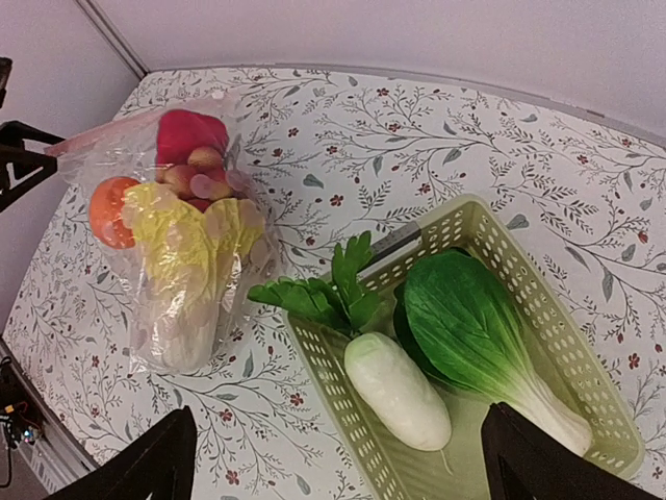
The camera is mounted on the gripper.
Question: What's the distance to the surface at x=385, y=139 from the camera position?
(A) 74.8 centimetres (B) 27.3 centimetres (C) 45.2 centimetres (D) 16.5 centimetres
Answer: (C)

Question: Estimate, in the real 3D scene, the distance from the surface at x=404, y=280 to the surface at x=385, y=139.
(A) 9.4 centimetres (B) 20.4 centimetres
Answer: (B)

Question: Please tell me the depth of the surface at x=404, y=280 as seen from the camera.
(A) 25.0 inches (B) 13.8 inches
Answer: (B)

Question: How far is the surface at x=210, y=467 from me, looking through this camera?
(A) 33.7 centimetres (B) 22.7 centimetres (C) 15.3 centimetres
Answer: (A)

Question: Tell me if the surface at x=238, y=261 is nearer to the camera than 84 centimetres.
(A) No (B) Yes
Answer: (B)

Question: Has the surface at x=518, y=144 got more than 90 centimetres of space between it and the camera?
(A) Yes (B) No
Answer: (B)

